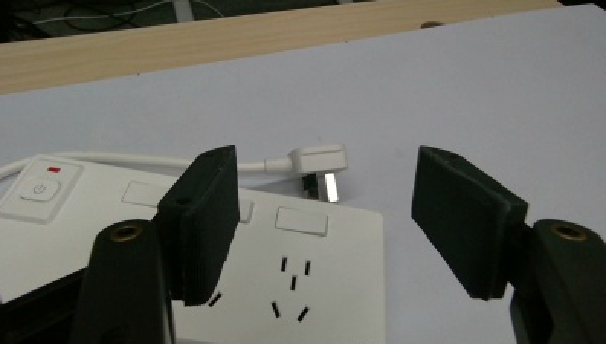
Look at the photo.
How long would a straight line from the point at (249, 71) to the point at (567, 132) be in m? 0.290 m
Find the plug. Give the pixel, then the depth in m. (322, 164), 0.207 m
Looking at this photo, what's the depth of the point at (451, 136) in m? 0.274 m
